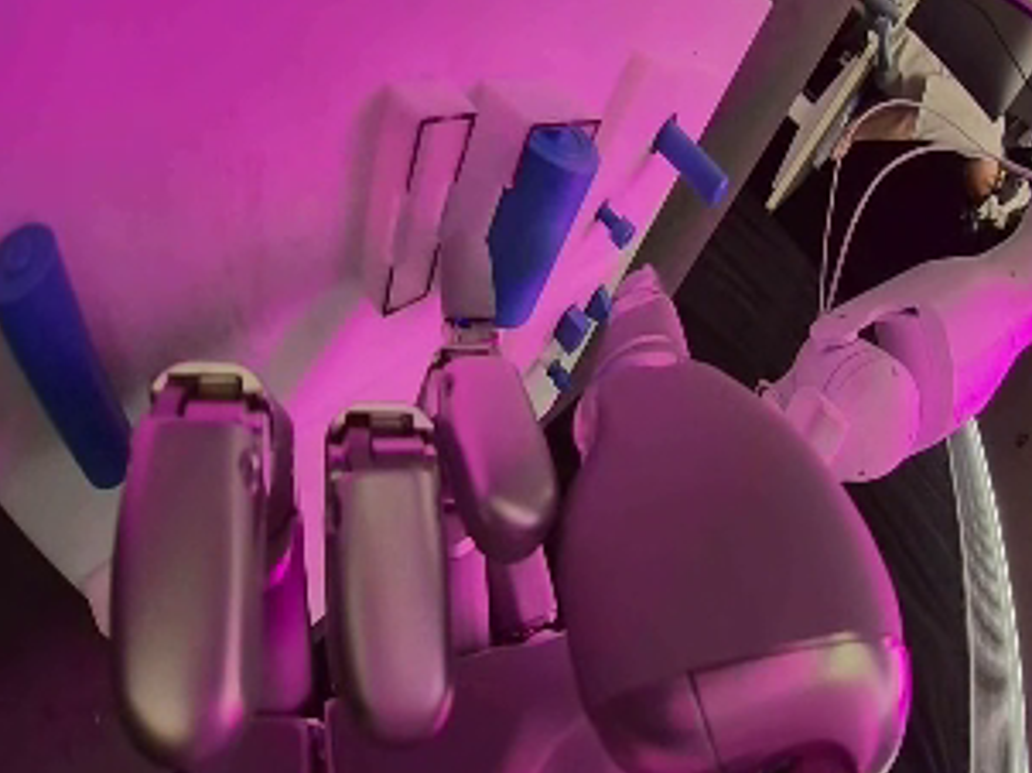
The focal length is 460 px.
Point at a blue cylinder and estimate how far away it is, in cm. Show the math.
Location: (538, 210)
Edge pixels: (495, 209), (561, 238)
Apparent span = √((561 - 495)² + (238 - 209)²) = 72 px
Physical span ≈ 2.2 cm
Depth = focal length · physical span / apparent span = 460 · 2.2 / 72 = 14.1 cm
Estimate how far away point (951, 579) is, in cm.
163.1
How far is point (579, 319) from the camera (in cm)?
30.2
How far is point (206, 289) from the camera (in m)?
0.087
